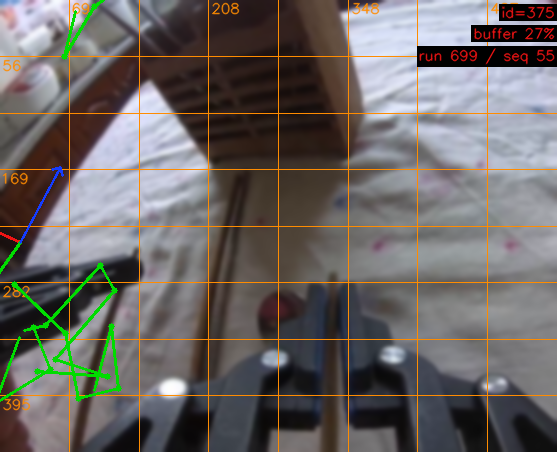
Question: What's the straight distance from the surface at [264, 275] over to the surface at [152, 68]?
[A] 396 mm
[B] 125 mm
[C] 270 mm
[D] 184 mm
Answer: D

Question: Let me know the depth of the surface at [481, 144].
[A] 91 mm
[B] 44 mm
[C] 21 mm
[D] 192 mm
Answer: D

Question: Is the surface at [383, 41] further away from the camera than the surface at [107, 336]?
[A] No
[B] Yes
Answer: B

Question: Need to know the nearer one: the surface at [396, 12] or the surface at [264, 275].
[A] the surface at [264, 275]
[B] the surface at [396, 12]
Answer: A

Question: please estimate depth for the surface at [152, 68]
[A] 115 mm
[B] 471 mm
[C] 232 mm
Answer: C

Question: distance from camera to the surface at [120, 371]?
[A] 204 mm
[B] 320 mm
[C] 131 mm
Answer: A

